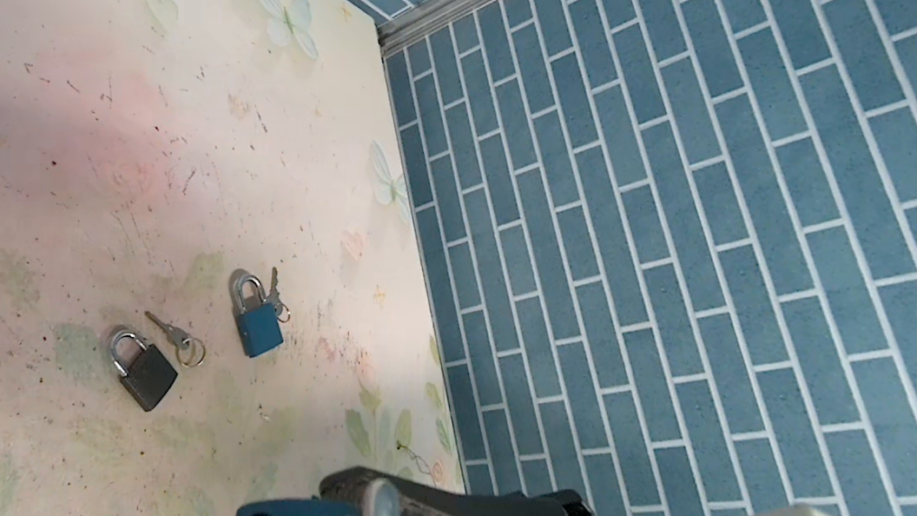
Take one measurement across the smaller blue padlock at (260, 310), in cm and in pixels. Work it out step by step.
Physical size ≈ 6.4 cm
Edge pixels: (252, 273), (270, 349)
Size in the image = √((270 − 252)² + (349 − 273)²) = 78 px
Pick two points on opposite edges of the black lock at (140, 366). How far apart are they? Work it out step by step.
Physical size ≈ 5.2 cm
Edge pixels: (113, 333), (164, 394)
Size in the image = √((164 − 113)² + (394 − 333)²) = 80 px
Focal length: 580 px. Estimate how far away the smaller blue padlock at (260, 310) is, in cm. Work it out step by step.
Depth = focal length × physical size / size in the image = 580 × 6.4 / 78 = 47.6 cm
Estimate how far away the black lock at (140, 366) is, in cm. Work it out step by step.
Depth = focal length × physical size / size in the image = 580 × 5.2 / 80 = 37.7 cm
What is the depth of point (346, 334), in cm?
60.5
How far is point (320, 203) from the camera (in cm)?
63.0
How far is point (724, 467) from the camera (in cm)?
63.9
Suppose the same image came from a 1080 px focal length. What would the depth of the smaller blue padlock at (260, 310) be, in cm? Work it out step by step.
Depth = focal length × physical size / size in the image = 1080 × 6.4 / 78 = 88.6 cm
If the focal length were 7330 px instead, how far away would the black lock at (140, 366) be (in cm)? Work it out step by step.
Depth = focal length × physical size / size in the image = 7330 × 5.2 / 80 = 476.4 cm
